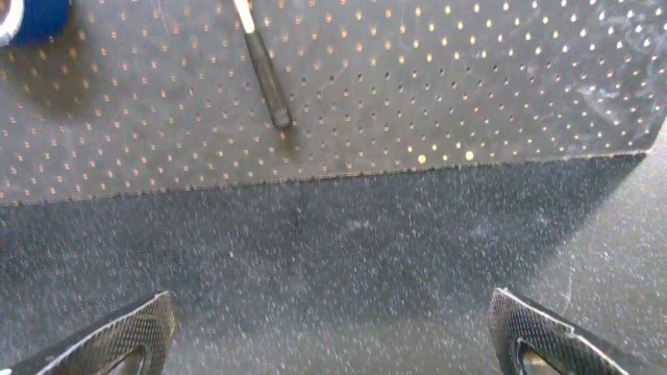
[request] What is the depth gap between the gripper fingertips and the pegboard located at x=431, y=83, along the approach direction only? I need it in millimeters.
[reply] 264
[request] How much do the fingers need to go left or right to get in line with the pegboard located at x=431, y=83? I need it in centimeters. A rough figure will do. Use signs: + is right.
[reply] 9
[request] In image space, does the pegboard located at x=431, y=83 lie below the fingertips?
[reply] no
